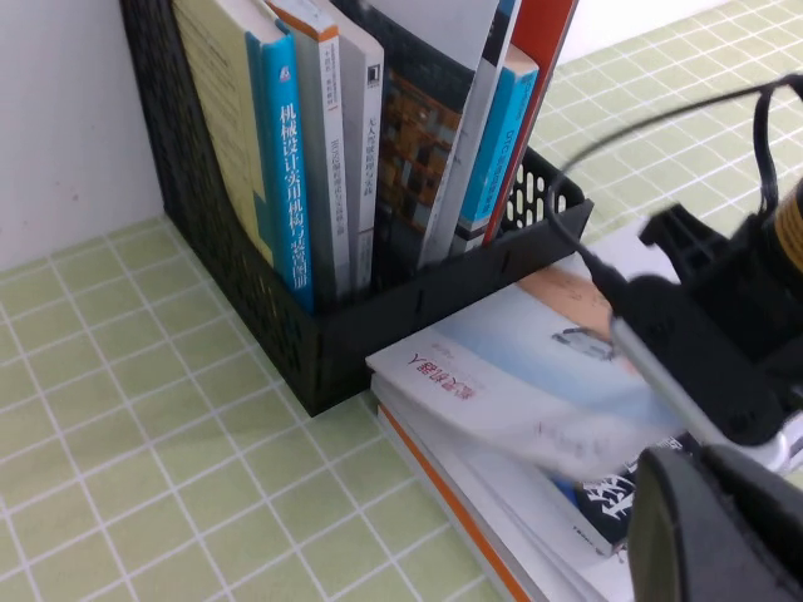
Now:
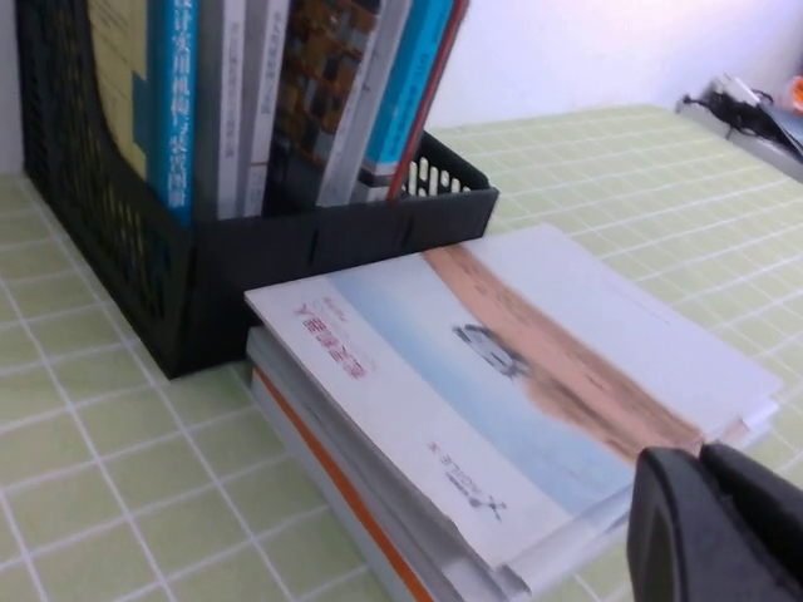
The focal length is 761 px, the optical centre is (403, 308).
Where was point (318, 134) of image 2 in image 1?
[416, 206]
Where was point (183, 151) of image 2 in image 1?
[302, 249]
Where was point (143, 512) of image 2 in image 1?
[306, 543]
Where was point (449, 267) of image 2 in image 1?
[544, 287]
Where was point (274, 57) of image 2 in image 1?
[371, 152]
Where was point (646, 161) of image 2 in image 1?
[764, 72]
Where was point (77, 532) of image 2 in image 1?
[260, 566]
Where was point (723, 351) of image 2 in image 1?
out of view
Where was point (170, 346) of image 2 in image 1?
[309, 394]
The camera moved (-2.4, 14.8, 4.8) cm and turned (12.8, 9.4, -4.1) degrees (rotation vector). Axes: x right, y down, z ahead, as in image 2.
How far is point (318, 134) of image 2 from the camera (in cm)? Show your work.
Same point in image 1: (416, 206)
Lens distortion: small
Corrected for the turn = (416, 206) rotated by (-12.8, -9.4, 4.1) degrees = (291, 374)
Disparity in y = 374 - 134 = 240 px
Pixels from centre = 374 - 308 = 66 px
Depth = (focal length * move down - pixels from centre * move ahead) / disparity = (761 * 14.8 - 66 * 4.8) / 240 = (11262.8 - 316.8) / 240 = 10946 / 240 = 45.6 cm
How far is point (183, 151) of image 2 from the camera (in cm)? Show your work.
Same point in image 1: (302, 249)
Lens distortion: small
Corrected for the turn = (302, 249) rotated by (-12.8, -9.4, 4.1) degrees = (168, 409)
Disparity in y = 409 - 151 = 258 px
Pixels from centre = 409 - 308 = 101 px
Depth = (focal length * move down - pixels from centre * move ahead) / disparity = (761 * 14.8 - 101 * 4.8) / 258 = (11262.8 - 484.8) / 258 = 10778 / 258 = 41.8 cm
